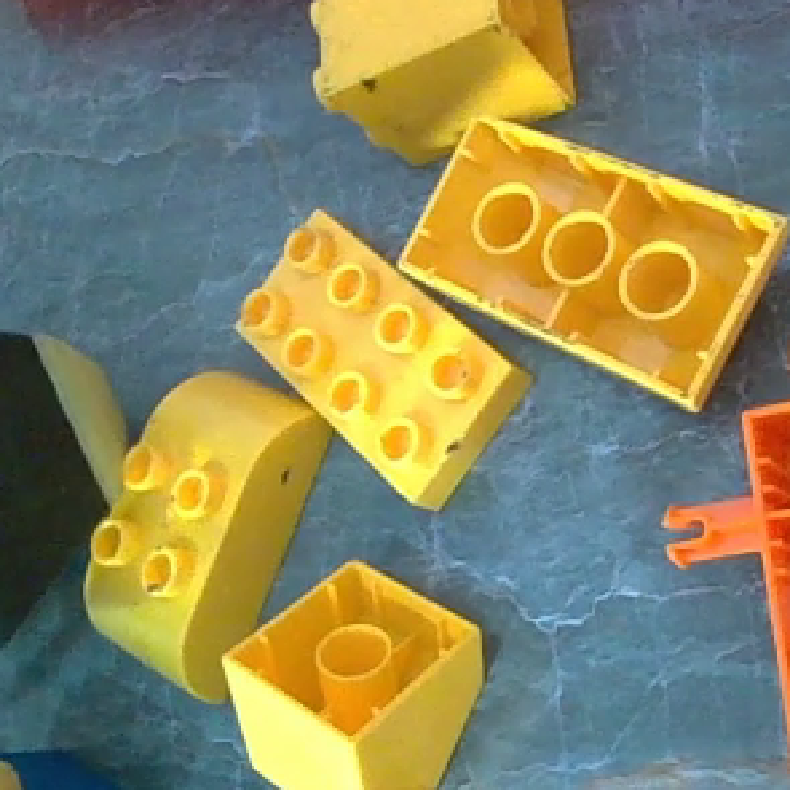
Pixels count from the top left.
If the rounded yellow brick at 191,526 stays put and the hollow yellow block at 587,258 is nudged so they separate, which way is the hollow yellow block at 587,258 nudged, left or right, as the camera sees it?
Right.
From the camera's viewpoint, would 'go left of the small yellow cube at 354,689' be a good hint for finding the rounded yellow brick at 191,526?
Yes.
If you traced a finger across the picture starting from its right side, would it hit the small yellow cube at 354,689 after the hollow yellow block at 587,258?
Yes.
